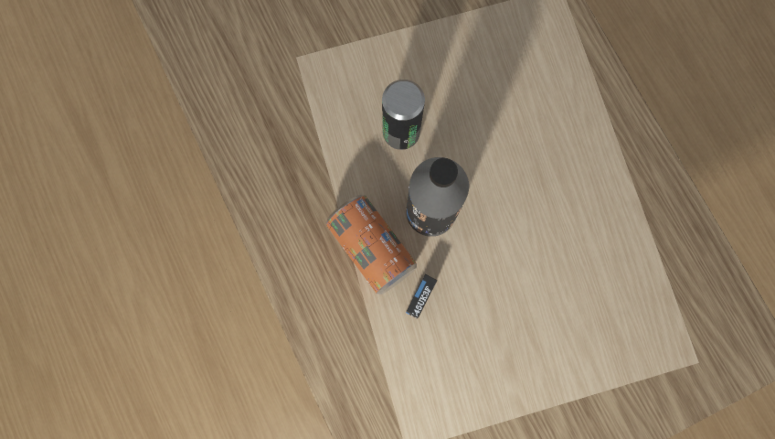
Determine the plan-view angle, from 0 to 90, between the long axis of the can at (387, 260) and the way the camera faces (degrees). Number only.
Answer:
37
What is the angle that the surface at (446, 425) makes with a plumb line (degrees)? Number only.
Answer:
90
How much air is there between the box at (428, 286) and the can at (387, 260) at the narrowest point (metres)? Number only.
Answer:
0.014
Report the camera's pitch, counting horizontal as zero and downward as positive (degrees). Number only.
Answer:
79
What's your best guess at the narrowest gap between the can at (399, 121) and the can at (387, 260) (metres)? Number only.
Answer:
0.085
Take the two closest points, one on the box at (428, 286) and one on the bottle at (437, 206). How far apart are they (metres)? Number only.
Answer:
0.056
